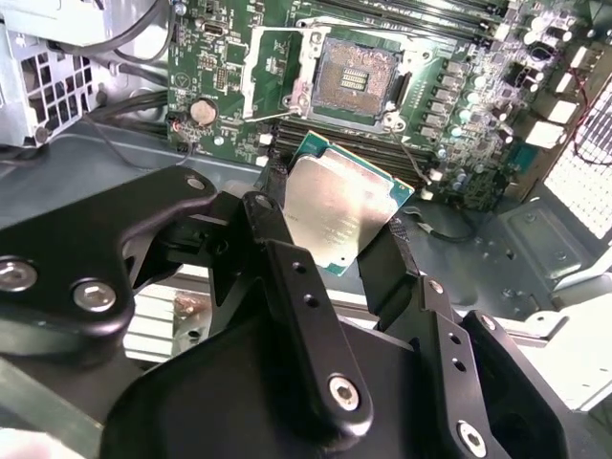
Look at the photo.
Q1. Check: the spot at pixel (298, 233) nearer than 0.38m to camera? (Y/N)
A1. Y

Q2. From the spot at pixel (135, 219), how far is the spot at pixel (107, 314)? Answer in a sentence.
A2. The direct distance between the spot at pixel (135, 219) and the spot at pixel (107, 314) works out to 0.028m.

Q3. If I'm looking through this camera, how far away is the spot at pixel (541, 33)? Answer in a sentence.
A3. The spot at pixel (541, 33) has a depth from the camera of 0.269m.

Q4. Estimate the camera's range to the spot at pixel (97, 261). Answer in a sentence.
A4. The depth of the spot at pixel (97, 261) is 0.069m.

